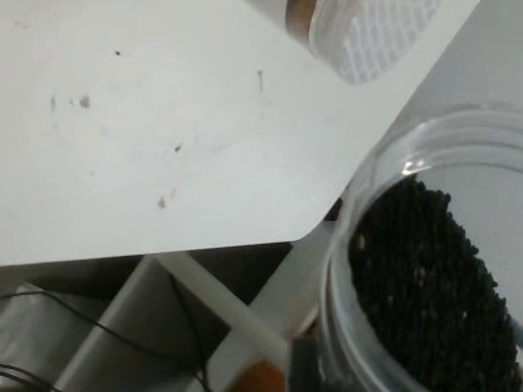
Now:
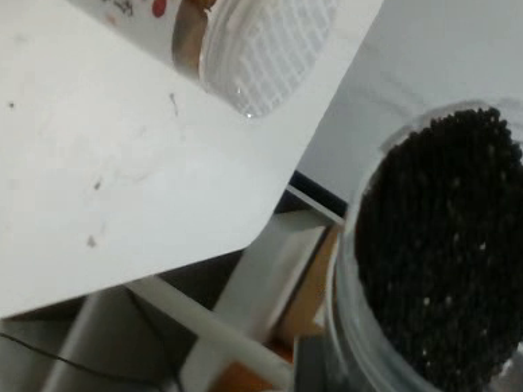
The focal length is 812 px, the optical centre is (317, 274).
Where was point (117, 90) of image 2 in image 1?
[212, 58]
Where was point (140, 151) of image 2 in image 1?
[221, 122]
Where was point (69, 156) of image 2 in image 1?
[158, 114]
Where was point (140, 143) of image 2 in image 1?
[223, 114]
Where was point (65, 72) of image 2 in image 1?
[170, 30]
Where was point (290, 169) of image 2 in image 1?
[353, 168]
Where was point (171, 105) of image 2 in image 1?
[257, 82]
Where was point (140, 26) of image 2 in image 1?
out of view
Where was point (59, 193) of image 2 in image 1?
[143, 148]
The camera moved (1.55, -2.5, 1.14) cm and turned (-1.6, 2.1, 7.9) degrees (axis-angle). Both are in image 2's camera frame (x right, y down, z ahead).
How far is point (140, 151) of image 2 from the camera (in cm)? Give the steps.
Same point in image 1: (221, 122)
Lens distortion: small
Without the rotation = (221, 122) rotated by (1.6, -2.1, -7.9) degrees = (168, 114)
Disparity in y = 114 - 151 = -37 px
Pixels from centre = 114 - 274 = -160 px
Depth = (focal length × move down - pixels from centre × move ahead) / disparity = (812 × (-2.5) - (-160) × 1.14) / (-37) = (-2030 - (-182.4)) / (-37) = -1847.6 / (-37) = 49.9 cm
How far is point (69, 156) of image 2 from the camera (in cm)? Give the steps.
Same point in image 1: (158, 114)
Lens distortion: small
Without the rotation = (158, 114) rotated by (1.6, -2.1, -7.9) degrees = (104, 115)
Disparity in y = 115 - 156 = -41 px
Pixels from centre = 115 - 274 = -159 px
Depth = (focal length × move down - pixels from centre × move ahead) / disparity = (812 × (-2.5) - (-159) × 1.14) / (-41) = (-2030 - (-181.26)) / (-41) = -1848.74 / (-41) = 45.1 cm
